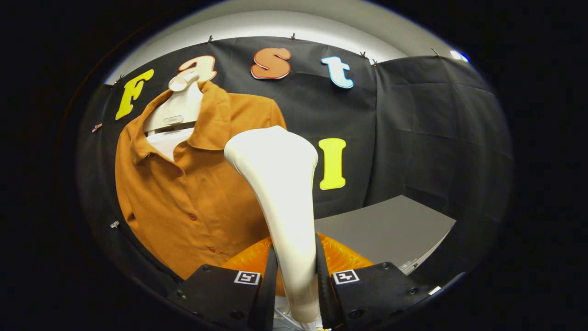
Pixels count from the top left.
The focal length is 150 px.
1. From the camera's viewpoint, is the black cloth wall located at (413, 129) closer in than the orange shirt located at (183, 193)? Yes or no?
no
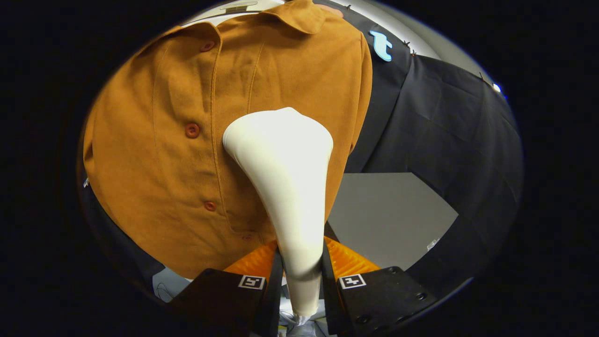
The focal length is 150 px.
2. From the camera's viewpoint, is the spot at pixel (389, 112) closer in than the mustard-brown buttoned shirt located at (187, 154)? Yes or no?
no
